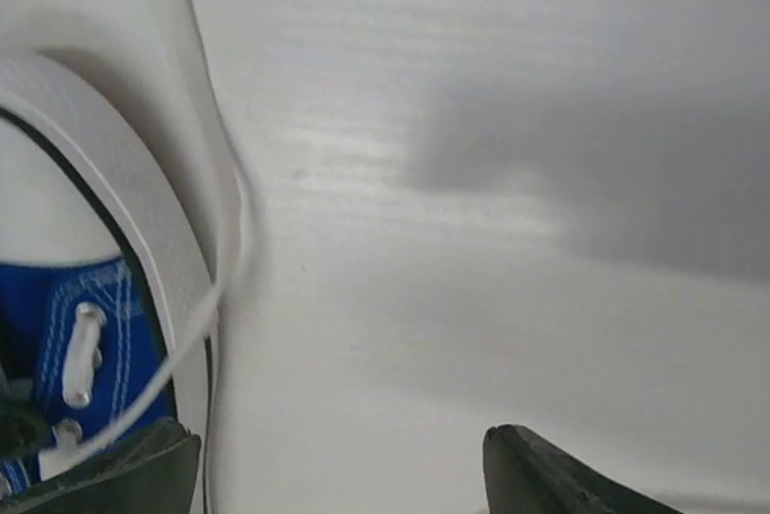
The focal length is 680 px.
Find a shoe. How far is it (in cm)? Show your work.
Position in the image: (73, 257)
Opposite edges: (41, 57), (104, 434)
Apparent span = √((104 - 41)² + (434 - 57)²) = 382 px
True span ≈ 12.0 cm
Depth = focal length · true span / apparent span = 680 · 12.0 / 382 = 21.4 cm
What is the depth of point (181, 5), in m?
0.189
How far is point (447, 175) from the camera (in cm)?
18.7
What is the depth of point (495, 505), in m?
0.140
